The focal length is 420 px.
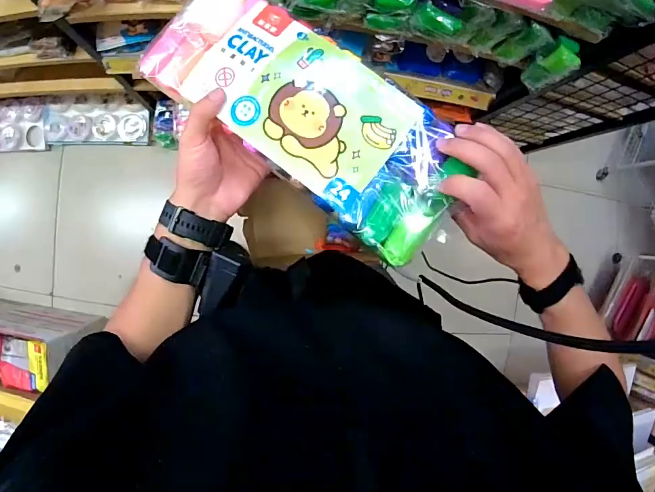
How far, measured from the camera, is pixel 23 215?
52.43 inches

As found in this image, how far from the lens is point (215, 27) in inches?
13.37

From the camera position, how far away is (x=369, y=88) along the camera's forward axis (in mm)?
337

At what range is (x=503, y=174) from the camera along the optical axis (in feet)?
1.023

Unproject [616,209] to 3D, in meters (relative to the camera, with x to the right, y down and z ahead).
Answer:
(1.678, -0.189, 1.977)

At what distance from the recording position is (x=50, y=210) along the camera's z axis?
4.467 feet

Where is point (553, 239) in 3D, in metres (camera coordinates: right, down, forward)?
(0.213, -0.004, 0.352)

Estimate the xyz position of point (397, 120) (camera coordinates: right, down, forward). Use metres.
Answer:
(0.061, -0.103, 0.337)

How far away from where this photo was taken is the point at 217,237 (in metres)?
0.383

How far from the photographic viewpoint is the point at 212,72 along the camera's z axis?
34.0cm

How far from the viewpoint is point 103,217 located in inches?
54.12

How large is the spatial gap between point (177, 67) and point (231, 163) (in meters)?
0.106

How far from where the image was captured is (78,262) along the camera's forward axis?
1.372 metres

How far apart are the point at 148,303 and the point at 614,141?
2.409 meters
